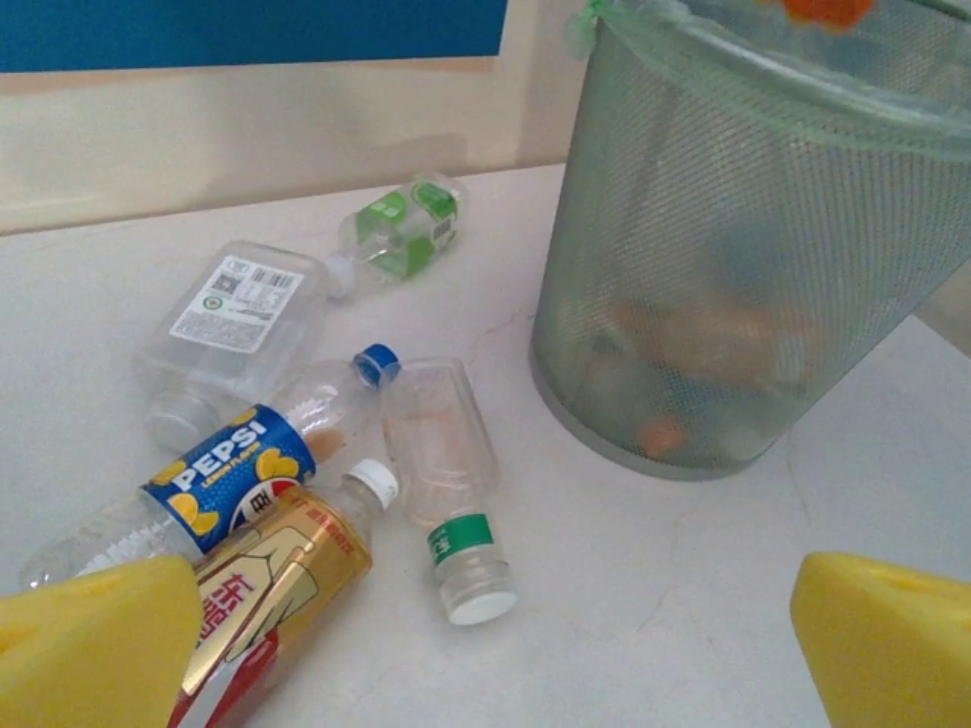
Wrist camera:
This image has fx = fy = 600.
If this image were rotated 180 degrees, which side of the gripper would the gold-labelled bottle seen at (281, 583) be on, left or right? Right
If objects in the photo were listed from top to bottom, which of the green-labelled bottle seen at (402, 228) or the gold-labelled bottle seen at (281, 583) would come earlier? The green-labelled bottle
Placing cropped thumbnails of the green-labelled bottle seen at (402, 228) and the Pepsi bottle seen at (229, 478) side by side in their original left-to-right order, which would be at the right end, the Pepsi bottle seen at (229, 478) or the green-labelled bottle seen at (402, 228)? The green-labelled bottle
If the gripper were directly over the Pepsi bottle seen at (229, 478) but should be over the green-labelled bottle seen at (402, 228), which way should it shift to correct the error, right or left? Right
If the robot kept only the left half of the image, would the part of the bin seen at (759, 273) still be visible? No
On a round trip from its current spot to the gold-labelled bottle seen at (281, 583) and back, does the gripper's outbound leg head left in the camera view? Yes
